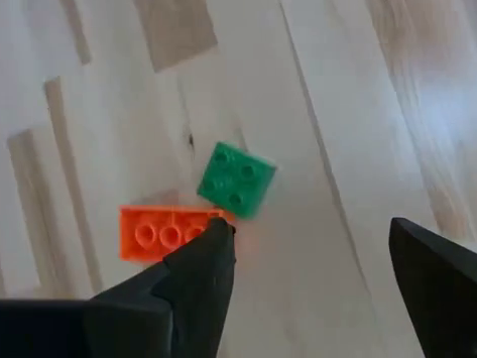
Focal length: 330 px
<question>Toward the orange block @ <159, 227>: must the green block @ <238, 175> shift left or right in the frame?</question>
<answer>left</answer>
<question>With an aperture of 5 cm, is the gripper too narrow for the green block @ <238, 175>? (Y/N)</question>
<answer>N</answer>
